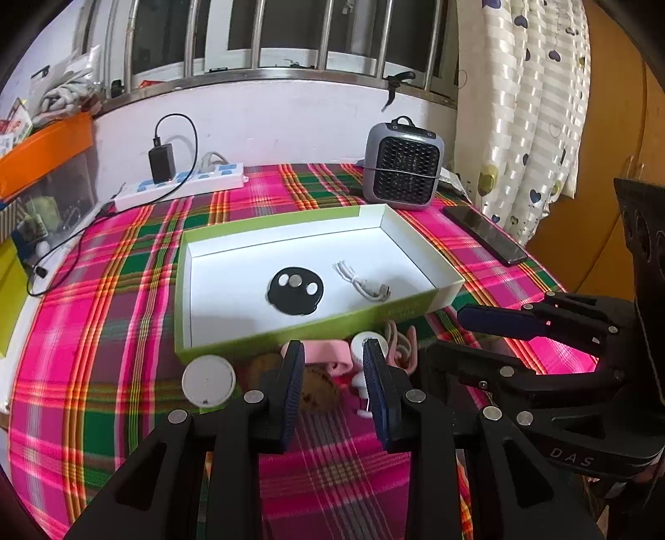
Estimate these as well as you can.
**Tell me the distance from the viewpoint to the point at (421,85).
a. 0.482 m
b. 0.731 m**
a. 0.482 m

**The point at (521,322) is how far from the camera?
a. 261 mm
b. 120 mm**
b. 120 mm

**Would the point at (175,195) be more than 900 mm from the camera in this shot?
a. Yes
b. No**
b. No

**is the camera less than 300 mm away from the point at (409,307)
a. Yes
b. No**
a. Yes

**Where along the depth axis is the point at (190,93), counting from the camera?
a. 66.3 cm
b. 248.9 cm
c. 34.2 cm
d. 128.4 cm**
c. 34.2 cm

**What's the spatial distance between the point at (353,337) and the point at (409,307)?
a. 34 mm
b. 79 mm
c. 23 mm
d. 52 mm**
d. 52 mm

